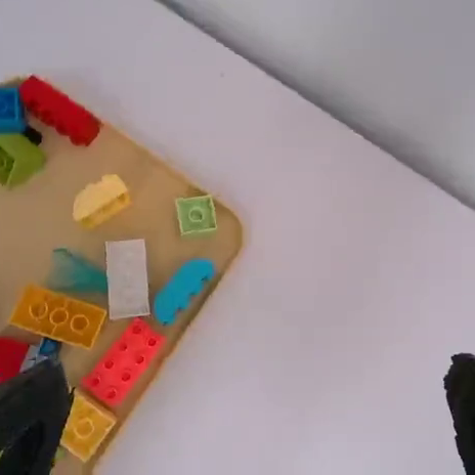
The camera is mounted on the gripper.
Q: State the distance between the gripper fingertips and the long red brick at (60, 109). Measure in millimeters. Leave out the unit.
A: 329
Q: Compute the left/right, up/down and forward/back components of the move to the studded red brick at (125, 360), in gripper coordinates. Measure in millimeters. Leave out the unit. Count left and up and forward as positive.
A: 105, -157, 169
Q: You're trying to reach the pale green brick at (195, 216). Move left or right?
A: left
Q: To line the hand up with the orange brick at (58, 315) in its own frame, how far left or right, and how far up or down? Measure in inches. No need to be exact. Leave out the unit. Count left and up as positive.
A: 6, -5
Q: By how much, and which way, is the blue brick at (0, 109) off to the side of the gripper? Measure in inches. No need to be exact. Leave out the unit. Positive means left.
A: 9
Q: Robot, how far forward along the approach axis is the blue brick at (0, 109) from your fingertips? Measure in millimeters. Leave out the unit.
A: 275
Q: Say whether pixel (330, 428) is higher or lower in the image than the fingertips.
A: lower
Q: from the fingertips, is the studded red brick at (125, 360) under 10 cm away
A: no
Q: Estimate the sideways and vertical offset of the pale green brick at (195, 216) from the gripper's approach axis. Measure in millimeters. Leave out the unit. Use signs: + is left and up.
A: 55, -69
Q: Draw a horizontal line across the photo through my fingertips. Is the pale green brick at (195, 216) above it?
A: yes
